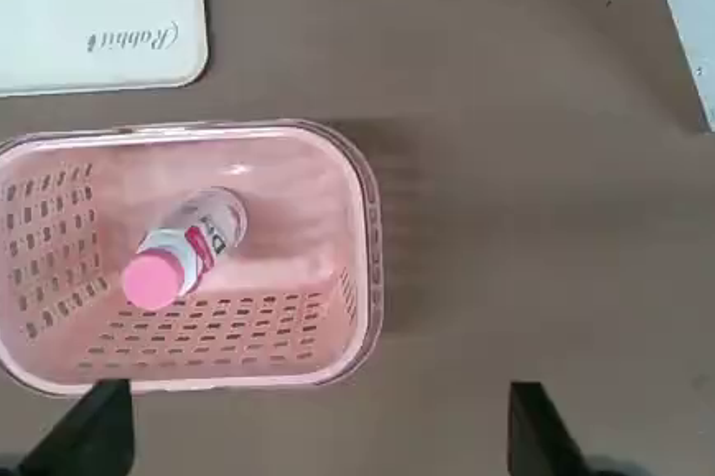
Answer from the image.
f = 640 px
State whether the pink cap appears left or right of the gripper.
Left.
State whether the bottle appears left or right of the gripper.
Left.
